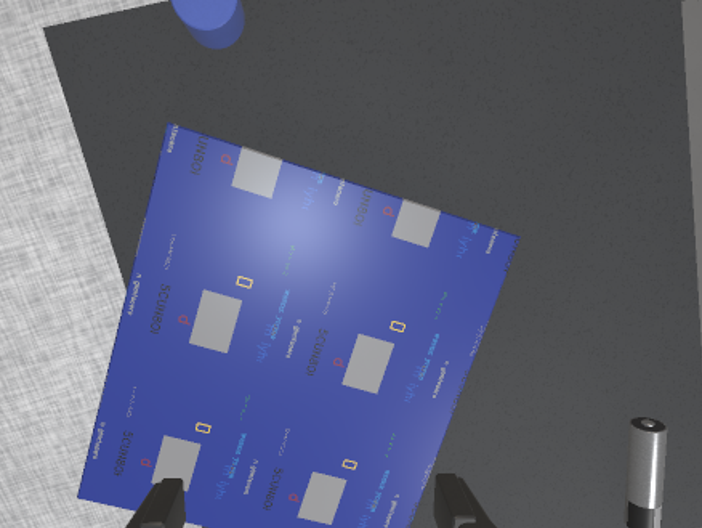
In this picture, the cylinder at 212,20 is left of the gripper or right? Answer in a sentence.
For alignment with the cylinder at 212,20, the direction of travel is left.

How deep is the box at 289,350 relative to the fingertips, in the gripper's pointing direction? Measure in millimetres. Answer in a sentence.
Looking down the gripper's axis, the fingertips are behind the box at 289,350 by 75 mm.

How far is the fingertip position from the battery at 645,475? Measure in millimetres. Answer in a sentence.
The gap between the jaw tips and the battery at 645,475 is about 233 mm.

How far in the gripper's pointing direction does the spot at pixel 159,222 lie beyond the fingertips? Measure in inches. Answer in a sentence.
To be level with the spot at pixel 159,222, the gripper must still advance 3 in.

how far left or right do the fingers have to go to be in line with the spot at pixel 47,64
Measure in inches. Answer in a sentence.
The off-center distance of the spot at pixel 47,64 from the gripper centerline is 5 in left.

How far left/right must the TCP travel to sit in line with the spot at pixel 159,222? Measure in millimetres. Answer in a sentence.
The side offset from the fingertips to the spot at pixel 159,222 works out to 59 mm left.

